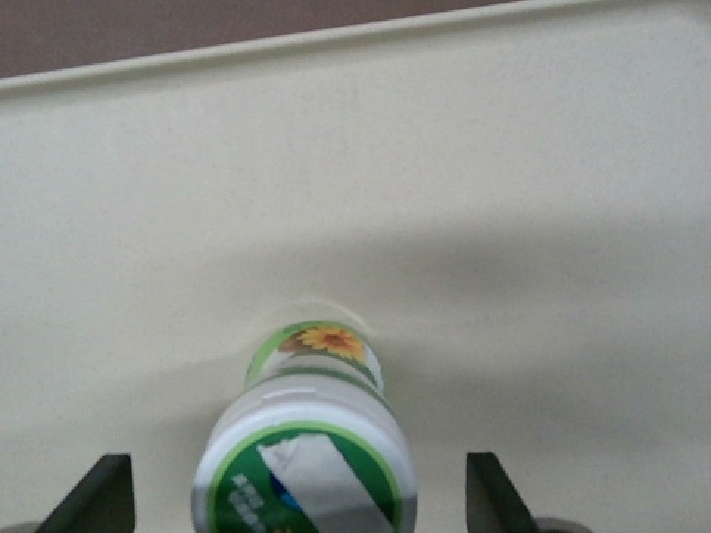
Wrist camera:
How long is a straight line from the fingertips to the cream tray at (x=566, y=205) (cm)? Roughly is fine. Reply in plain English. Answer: Looks like 13cm.
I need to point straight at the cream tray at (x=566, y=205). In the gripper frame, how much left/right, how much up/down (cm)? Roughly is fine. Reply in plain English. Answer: It's 9cm right and 7cm up in the gripper's frame.
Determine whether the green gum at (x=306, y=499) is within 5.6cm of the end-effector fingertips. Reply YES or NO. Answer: YES
